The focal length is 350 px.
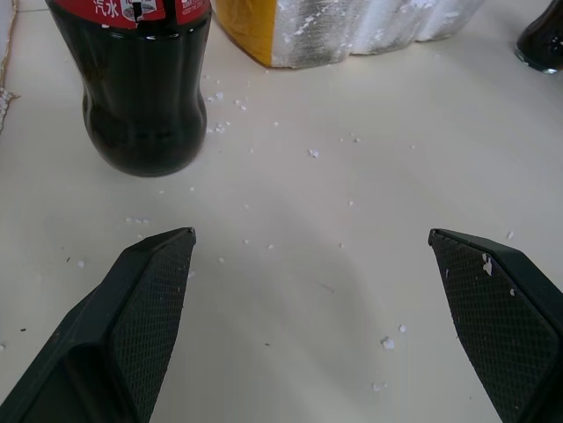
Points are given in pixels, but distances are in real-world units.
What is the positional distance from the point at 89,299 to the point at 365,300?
0.127 m

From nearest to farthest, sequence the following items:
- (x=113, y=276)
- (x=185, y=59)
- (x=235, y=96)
(x=113, y=276)
(x=185, y=59)
(x=235, y=96)

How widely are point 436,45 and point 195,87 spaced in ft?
0.917

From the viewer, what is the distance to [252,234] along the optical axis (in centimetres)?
17.4

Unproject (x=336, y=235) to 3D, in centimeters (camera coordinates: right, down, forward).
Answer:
(2.9, 1.2, 18.2)

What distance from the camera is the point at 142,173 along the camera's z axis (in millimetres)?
176

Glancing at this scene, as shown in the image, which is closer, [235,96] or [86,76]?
[86,76]

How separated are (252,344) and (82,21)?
13.4 cm

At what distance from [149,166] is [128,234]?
3.5 cm

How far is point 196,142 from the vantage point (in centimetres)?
18.1

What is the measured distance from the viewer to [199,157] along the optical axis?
19.6 centimetres

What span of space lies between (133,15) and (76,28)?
22 mm

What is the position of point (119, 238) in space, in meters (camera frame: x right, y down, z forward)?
(-0.074, 0.012, 0.159)

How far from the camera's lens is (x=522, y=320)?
2.56 inches

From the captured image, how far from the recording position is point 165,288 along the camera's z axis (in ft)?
0.265

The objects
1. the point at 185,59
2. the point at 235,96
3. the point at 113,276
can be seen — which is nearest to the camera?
the point at 113,276

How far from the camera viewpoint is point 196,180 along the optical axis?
187mm

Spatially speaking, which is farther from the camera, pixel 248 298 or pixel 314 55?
pixel 314 55

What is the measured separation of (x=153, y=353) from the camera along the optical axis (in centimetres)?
7.2

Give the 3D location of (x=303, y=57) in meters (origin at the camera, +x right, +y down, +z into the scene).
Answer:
(0.017, -0.113, 0.253)

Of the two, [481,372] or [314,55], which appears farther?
[314,55]

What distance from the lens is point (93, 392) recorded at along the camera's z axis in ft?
0.191

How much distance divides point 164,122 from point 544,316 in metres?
0.153
